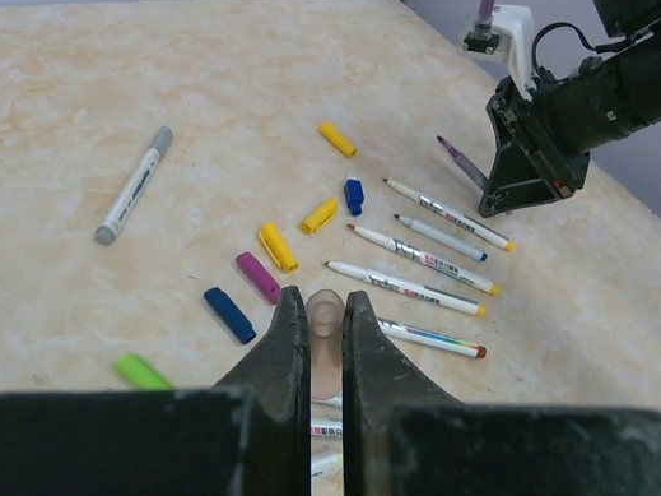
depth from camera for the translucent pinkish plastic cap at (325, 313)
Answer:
12 cm.
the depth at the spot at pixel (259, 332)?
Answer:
32 cm.
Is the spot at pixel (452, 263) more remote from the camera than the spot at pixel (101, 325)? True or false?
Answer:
True.
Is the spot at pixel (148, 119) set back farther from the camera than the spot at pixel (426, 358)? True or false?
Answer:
True.
